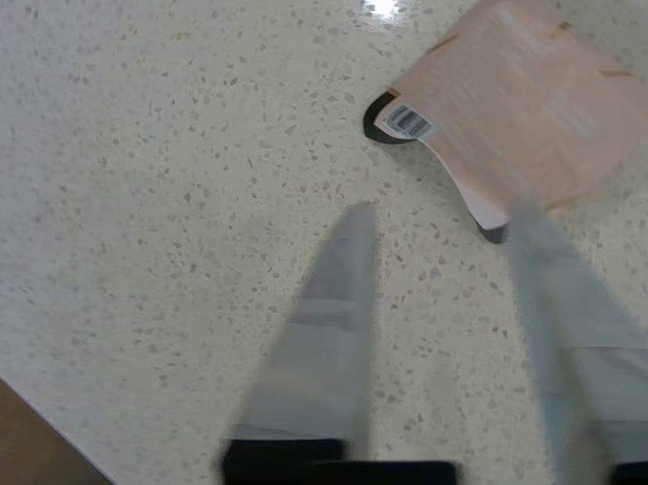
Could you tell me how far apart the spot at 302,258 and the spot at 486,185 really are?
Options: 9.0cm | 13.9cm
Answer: 9.0cm
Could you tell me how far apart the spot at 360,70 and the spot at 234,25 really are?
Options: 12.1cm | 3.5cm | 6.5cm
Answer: 6.5cm
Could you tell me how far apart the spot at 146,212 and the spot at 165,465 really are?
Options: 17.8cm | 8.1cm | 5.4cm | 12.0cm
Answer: 12.0cm
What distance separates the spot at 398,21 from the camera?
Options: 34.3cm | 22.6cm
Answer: 22.6cm
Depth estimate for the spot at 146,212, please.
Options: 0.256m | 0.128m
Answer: 0.256m
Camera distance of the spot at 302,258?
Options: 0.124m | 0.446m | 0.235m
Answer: 0.235m
